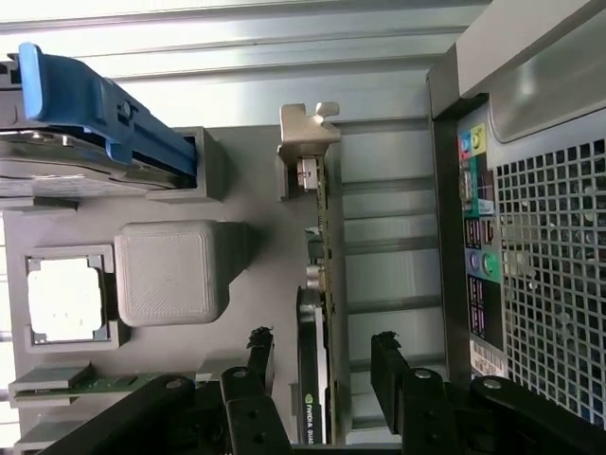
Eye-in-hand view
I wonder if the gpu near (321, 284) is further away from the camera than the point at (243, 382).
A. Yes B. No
A. Yes
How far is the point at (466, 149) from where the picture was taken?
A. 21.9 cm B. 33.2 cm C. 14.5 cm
A. 21.9 cm
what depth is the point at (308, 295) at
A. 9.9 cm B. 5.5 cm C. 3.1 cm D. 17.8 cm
D. 17.8 cm
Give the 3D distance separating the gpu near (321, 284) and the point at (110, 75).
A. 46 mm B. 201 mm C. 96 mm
B. 201 mm
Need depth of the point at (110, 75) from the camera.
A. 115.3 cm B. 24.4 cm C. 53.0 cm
B. 24.4 cm
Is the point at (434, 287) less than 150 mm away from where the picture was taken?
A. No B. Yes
A. No
